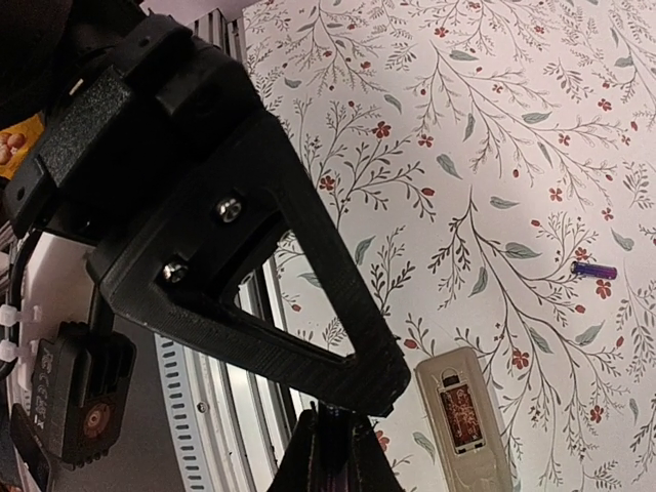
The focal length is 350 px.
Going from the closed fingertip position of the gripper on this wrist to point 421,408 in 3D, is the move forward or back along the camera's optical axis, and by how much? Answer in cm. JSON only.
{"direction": "forward", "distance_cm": 15.7}

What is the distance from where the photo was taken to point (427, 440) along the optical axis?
0.241 metres

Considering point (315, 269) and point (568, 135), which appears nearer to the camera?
point (315, 269)

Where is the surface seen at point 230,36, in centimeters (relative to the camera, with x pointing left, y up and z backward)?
(16.1, 33.6, -48.5)

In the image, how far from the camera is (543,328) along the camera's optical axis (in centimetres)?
23.9

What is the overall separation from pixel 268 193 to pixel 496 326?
0.778 ft

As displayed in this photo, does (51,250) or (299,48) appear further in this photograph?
(299,48)

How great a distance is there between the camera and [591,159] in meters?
0.261

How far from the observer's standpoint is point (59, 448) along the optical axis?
7.9 centimetres

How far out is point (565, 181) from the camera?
26.5 centimetres

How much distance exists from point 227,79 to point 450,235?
0.250 meters

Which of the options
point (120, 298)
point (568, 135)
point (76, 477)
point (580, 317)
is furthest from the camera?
point (76, 477)

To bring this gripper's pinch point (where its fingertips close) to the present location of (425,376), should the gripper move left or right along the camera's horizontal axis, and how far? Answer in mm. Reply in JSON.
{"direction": "right", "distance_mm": 70}

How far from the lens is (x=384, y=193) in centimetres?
31.3

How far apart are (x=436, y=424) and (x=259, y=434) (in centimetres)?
15.5

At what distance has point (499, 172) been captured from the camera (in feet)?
0.940

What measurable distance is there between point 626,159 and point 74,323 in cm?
42.1

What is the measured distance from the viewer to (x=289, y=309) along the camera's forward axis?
0.307 m

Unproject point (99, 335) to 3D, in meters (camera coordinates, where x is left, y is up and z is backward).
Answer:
(0.077, -0.031, -0.097)

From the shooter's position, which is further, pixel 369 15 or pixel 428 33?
pixel 369 15

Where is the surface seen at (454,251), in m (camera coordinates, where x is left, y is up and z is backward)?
(-0.104, -0.007, -0.280)

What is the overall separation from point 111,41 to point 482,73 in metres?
0.346

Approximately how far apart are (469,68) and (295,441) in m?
0.383

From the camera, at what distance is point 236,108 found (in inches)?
3.05

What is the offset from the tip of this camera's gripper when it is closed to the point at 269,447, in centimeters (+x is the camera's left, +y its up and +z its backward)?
(5.5, -13.0, -18.1)

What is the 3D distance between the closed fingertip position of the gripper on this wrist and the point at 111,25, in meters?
0.178

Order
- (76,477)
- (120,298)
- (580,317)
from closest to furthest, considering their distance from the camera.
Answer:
1. (120,298)
2. (580,317)
3. (76,477)
